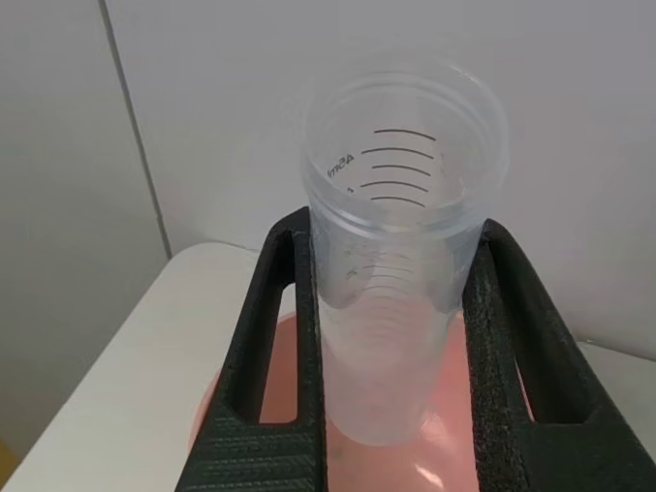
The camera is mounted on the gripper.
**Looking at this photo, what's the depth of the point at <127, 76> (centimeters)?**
33.7

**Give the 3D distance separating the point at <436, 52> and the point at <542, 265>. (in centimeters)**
13.6

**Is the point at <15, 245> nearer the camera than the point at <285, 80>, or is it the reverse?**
point at <285, 80>

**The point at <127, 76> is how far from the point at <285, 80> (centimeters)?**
9.3

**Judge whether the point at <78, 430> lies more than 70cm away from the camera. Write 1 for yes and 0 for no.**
0

